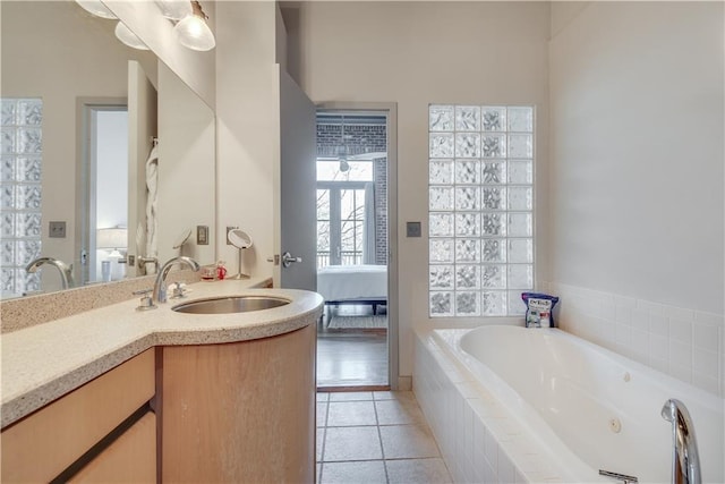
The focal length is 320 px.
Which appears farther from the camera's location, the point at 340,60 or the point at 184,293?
the point at 340,60

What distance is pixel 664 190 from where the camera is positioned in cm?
147

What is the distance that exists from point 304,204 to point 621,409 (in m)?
1.95

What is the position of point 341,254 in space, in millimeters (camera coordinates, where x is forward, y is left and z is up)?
(6102, 400, -238)

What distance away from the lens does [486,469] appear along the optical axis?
1.06 meters

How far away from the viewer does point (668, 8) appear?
4.78 feet

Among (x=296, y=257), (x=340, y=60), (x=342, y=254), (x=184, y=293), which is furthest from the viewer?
(x=342, y=254)

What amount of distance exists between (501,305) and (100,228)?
2394 millimetres

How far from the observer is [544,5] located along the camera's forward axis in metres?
2.31

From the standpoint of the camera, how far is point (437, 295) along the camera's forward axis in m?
2.37

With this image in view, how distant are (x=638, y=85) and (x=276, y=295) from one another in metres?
2.03

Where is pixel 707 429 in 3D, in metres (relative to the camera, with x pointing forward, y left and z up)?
(1.17, -1.26, -0.68)

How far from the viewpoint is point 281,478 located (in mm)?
919

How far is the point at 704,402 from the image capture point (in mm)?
1202

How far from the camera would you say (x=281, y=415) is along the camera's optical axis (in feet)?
2.99

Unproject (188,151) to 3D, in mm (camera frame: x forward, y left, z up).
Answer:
(1729, 940, 490)

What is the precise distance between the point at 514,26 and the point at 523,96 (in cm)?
50

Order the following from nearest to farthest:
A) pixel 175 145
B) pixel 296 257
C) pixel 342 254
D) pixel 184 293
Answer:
pixel 184 293 < pixel 175 145 < pixel 296 257 < pixel 342 254

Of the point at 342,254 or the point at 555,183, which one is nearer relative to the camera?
the point at 555,183

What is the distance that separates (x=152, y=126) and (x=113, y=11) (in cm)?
40

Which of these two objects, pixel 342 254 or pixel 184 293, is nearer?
pixel 184 293

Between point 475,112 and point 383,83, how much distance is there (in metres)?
0.71

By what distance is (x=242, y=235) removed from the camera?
187 cm
